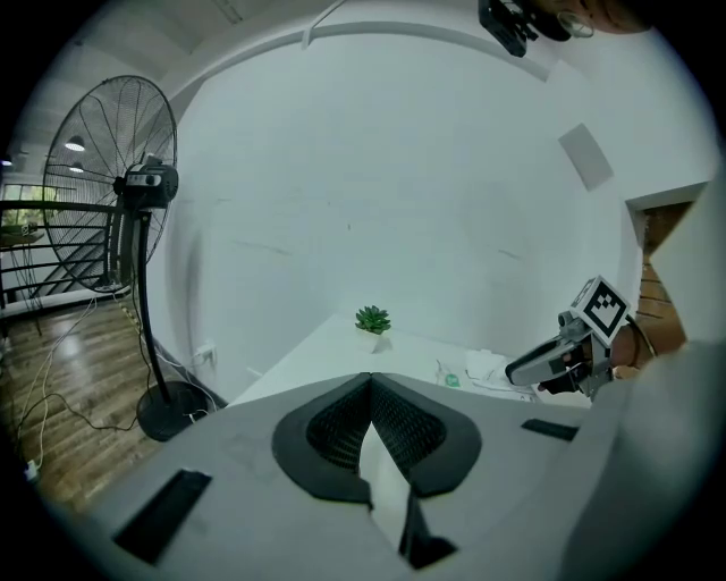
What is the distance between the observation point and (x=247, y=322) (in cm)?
54.1

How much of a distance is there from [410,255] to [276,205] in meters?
0.441

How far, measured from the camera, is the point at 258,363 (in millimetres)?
557

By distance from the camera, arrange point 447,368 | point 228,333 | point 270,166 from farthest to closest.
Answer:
point 228,333
point 270,166
point 447,368

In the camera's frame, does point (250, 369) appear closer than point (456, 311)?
No

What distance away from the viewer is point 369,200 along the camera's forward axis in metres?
0.440

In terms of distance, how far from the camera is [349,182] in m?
0.439

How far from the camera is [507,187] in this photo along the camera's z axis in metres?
0.377

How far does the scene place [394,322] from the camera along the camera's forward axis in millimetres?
472

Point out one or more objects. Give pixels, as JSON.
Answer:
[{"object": "pack", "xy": [483, 373]}]

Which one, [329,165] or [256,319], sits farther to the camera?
[256,319]

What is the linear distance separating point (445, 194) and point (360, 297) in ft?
1.226

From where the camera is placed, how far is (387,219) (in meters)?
0.441

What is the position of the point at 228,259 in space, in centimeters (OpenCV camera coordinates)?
(-50.1, -11.7, 52.3)

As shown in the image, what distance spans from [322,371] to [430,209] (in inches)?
17.89

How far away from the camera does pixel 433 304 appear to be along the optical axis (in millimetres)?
452

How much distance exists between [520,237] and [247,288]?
882 millimetres

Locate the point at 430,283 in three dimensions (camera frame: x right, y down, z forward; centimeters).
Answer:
(17.4, -2.2, 44.7)
